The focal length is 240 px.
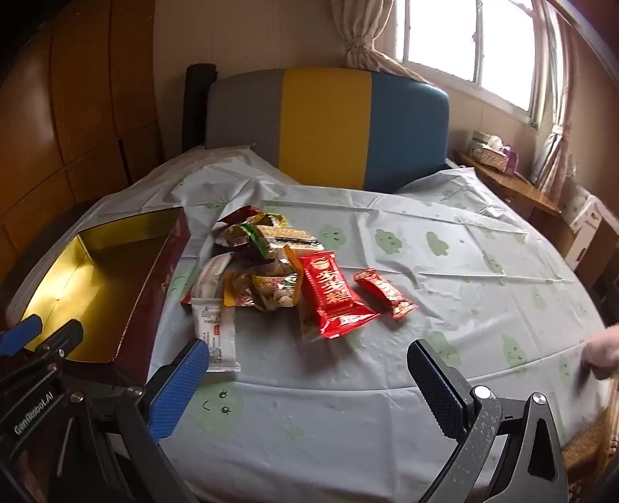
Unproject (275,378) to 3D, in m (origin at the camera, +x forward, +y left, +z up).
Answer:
(0.195, 0.029, -0.096)

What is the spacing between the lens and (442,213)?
1.485 feet

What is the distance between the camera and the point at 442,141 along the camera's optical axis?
795 mm

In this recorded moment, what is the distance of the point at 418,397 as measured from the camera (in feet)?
0.591

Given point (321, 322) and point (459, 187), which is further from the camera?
point (459, 187)

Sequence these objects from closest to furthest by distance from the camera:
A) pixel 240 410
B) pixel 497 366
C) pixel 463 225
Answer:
pixel 240 410, pixel 497 366, pixel 463 225

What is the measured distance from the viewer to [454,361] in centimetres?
20.6

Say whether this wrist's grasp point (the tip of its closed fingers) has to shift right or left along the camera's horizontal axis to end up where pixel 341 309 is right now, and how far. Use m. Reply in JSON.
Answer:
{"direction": "right", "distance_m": 0.031}

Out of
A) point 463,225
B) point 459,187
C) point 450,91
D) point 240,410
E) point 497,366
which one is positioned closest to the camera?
point 240,410

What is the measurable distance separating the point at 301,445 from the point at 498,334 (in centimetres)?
27.0

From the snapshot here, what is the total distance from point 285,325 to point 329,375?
7.0cm

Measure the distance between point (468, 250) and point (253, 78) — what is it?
3.432 ft

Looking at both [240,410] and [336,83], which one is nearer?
[240,410]

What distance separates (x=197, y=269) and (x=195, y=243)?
0.059 metres

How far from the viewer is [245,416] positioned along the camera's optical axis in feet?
0.544

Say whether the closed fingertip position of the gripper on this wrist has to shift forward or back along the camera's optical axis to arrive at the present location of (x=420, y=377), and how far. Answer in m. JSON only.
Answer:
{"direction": "back", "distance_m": 0.042}

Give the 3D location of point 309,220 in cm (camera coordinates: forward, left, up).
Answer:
(39.1, -0.3, 8.3)

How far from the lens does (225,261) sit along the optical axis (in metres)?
0.287

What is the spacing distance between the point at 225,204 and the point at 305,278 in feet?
0.907

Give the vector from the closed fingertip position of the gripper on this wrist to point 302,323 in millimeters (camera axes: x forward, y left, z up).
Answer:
(97, 6, -15)

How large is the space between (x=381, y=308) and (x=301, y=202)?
255mm

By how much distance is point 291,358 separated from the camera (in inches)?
8.32

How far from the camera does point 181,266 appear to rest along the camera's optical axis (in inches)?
11.65

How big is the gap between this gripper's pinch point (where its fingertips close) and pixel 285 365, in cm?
9.4

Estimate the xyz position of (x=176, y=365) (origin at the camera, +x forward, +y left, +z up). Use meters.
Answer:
(0.077, 0.051, -0.037)

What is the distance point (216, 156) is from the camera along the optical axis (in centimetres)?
73.3

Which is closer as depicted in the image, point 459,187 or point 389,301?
point 389,301
